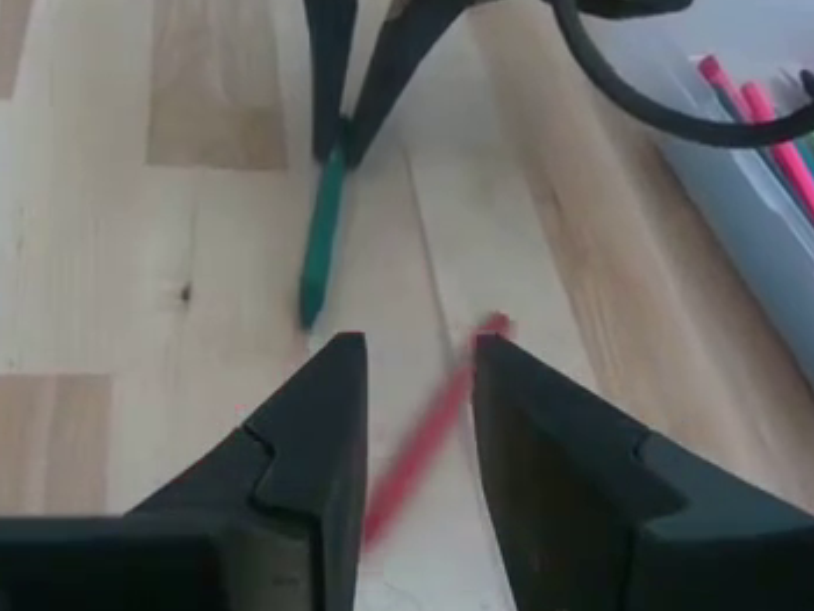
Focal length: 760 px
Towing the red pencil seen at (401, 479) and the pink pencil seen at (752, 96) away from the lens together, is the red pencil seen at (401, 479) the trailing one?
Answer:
yes
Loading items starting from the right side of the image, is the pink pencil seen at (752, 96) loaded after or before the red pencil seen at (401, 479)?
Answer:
before
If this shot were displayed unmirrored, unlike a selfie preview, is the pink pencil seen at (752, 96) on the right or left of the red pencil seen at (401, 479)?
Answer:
right
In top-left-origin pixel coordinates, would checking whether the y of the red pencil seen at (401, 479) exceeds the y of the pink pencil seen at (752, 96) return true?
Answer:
yes
